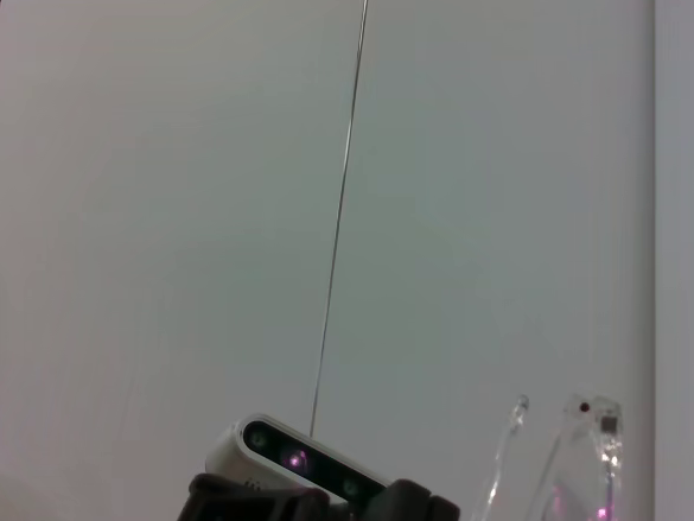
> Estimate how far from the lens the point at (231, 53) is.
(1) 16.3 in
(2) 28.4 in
(2) 28.4 in
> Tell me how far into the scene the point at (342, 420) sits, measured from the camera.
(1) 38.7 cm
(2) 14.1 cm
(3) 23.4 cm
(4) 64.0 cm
(4) 64.0 cm
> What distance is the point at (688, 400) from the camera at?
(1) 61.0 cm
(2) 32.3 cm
(1) 61.0 cm
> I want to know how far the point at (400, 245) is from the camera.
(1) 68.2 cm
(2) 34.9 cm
(1) 68.2 cm
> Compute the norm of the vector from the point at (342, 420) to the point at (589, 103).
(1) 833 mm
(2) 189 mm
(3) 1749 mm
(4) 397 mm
(4) 397 mm
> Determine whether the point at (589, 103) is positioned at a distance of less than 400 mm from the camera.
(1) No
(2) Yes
(1) No
